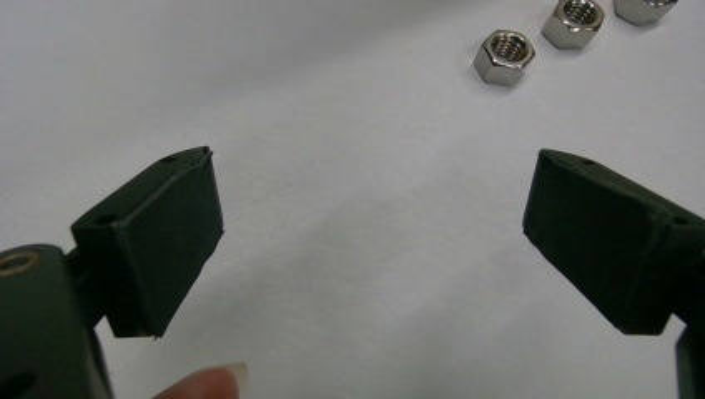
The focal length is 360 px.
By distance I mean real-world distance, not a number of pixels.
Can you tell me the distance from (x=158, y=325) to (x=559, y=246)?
0.291 feet

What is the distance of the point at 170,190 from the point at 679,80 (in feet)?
0.704

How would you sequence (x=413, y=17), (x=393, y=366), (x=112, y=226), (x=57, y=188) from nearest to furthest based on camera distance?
(x=112, y=226) → (x=393, y=366) → (x=57, y=188) → (x=413, y=17)

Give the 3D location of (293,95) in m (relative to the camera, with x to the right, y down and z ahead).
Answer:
(-0.026, -0.046, 0.159)

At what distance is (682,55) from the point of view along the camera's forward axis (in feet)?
0.556

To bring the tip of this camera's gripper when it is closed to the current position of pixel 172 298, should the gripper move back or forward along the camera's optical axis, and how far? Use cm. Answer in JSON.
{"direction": "back", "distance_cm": 3.4}

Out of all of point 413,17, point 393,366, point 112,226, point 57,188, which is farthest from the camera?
point 413,17

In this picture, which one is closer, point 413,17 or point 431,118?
point 431,118

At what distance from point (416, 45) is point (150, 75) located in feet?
0.404

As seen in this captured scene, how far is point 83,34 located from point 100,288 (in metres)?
0.165

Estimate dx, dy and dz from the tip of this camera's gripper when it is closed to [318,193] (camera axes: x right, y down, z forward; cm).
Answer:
(-1.8, 0.2, 3.4)

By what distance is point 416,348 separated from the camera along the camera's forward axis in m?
0.122

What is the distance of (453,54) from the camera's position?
0.554 feet

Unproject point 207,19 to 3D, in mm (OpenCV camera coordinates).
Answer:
(-71, -88, 175)

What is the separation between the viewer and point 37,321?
0.049 meters

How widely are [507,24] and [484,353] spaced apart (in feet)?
0.498

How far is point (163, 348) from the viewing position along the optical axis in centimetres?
12.0

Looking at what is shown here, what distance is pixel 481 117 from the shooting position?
15.6 cm

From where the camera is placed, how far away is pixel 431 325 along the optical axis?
4.90 inches

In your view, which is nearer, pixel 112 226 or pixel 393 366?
pixel 112 226

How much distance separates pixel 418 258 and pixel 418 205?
0.021 m

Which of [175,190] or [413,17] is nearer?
[175,190]

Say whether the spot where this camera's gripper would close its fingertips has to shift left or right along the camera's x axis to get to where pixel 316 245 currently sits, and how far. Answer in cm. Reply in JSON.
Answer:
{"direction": "left", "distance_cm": 1.8}

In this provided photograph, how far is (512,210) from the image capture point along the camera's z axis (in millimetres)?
141

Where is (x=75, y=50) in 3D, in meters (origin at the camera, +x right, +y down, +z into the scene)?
(-0.129, -0.069, 0.167)

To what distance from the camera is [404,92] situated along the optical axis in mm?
161

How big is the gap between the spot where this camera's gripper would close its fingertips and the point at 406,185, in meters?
0.040
